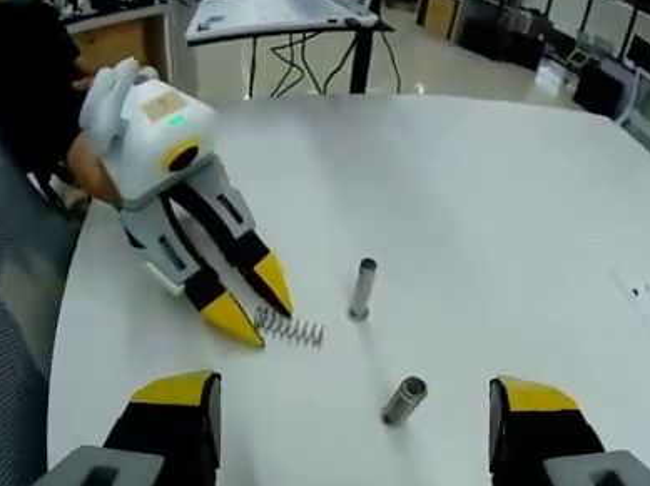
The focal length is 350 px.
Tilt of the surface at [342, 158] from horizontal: 0 degrees
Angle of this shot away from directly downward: 44 degrees
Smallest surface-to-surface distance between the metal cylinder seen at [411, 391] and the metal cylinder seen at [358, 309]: 7.3 centimetres
